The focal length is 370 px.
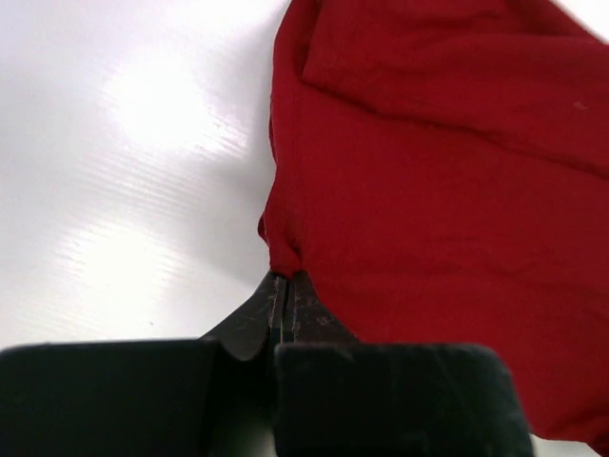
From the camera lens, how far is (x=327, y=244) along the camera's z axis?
10.28 inches

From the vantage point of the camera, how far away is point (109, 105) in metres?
0.23

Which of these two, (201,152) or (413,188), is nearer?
(201,152)

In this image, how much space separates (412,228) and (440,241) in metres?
0.03

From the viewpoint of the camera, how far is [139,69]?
23.1 cm

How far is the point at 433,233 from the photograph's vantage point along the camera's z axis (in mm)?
286

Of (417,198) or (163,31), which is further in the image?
(417,198)

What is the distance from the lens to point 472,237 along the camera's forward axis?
0.969 ft

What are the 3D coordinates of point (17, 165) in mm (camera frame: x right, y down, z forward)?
(-179, -42, 227)

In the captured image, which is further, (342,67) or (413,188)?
(413,188)

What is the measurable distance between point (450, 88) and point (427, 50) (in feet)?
0.10

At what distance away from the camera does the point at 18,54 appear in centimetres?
21.7

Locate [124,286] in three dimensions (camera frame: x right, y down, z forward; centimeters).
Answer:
(-12.6, 3.6, 25.4)

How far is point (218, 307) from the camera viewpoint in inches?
10.67

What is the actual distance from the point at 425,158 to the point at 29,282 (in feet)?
0.94

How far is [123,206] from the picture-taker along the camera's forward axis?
24.4 cm

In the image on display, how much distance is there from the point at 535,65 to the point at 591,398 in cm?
29.9

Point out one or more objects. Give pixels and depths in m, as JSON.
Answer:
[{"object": "cloth", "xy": [438, 189], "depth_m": 0.283}]
